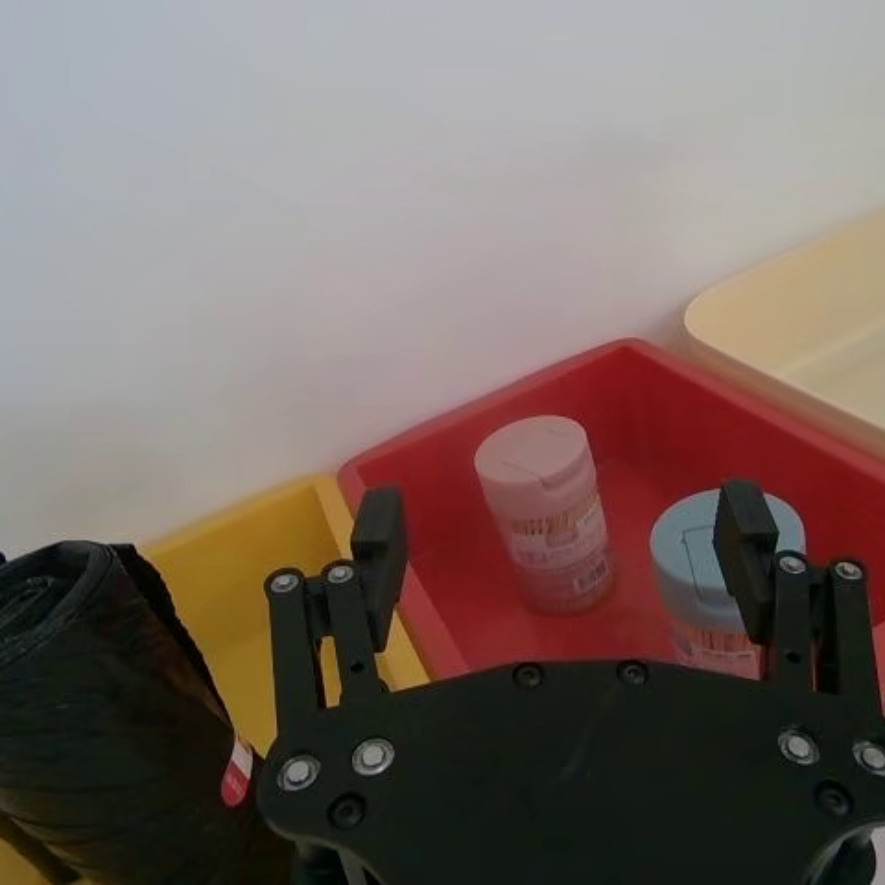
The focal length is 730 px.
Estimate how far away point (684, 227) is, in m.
0.41
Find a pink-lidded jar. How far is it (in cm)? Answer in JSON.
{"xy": [535, 469], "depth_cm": 29.6}
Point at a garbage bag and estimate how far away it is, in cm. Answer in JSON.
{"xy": [93, 732], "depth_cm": 15.3}
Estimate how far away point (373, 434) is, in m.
0.39
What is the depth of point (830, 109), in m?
0.42
